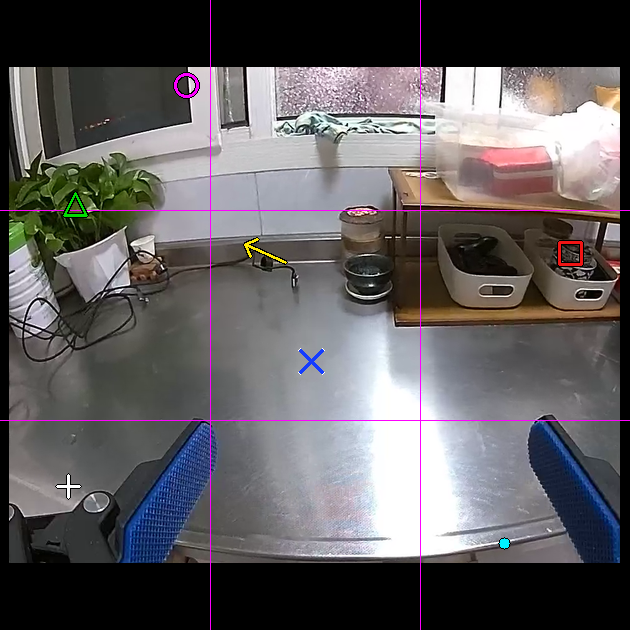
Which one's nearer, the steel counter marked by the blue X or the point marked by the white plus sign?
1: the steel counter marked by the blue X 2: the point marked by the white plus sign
2: the point marked by the white plus sign
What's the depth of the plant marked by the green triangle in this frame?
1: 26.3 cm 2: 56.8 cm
2: 56.8 cm
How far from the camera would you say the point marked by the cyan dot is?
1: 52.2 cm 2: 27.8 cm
2: 27.8 cm
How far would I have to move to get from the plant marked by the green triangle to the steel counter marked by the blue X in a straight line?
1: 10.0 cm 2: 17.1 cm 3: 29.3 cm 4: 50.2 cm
4: 50.2 cm
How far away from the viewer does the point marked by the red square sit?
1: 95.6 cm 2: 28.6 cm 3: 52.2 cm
3: 52.2 cm
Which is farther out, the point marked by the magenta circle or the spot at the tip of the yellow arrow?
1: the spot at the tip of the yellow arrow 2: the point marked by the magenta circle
1: the spot at the tip of the yellow arrow
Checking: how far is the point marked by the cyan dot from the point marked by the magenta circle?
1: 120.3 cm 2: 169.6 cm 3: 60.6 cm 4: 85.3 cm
4: 85.3 cm
